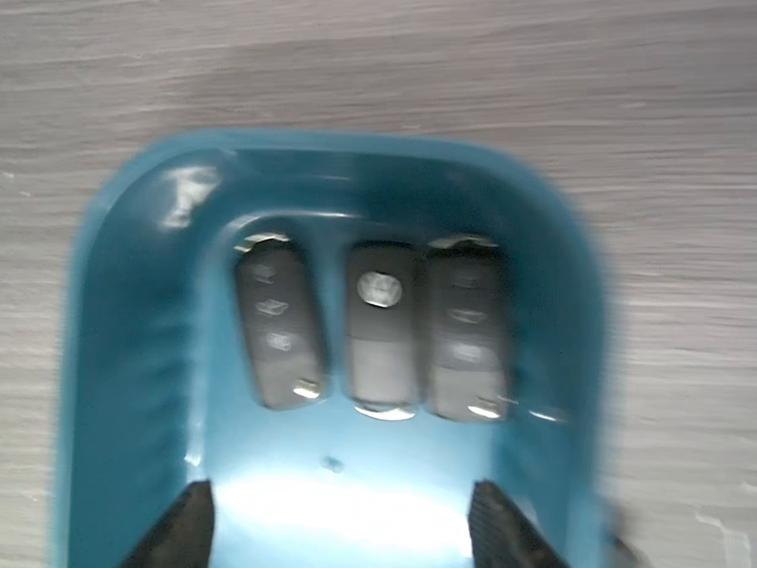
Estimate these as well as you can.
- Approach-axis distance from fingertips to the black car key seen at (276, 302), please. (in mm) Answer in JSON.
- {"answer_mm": 78}
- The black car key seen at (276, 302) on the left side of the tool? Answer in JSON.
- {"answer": true}
